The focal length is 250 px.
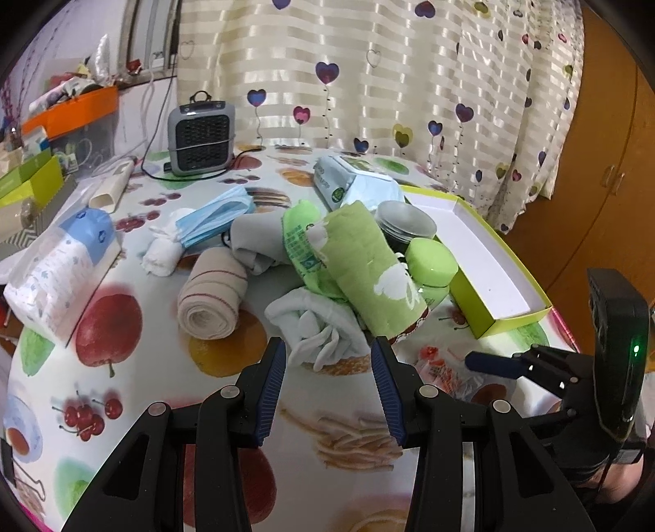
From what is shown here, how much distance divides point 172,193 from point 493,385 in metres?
0.491

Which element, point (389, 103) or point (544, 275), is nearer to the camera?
point (389, 103)

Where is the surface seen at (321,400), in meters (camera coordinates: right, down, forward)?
(-0.004, 0.088, 0.166)

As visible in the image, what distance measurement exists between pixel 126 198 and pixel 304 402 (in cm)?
41.3

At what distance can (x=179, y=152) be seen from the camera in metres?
0.331

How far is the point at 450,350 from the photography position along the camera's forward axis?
0.704ft

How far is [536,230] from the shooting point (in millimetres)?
779

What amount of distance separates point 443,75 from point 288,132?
46.4 cm

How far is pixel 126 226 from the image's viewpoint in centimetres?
25.8

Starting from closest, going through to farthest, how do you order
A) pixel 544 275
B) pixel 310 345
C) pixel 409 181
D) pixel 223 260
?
pixel 310 345, pixel 223 260, pixel 409 181, pixel 544 275

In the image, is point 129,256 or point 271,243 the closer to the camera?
point 271,243

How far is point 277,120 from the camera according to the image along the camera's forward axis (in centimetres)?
52.6

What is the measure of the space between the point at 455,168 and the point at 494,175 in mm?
199

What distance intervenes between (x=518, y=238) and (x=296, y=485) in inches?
46.99

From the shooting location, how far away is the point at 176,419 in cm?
6.5

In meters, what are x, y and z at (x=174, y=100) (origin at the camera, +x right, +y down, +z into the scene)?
(-0.376, -0.436, 0.420)

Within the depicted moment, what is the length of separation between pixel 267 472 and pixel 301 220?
194 mm

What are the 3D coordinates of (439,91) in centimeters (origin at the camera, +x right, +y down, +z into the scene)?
(31.2, -52.0, 50.6)

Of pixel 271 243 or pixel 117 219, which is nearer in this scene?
pixel 271 243

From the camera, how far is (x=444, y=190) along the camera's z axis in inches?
20.88

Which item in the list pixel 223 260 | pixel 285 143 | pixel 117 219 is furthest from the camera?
pixel 285 143

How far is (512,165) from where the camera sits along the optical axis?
2.399 ft

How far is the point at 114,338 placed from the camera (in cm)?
15.8
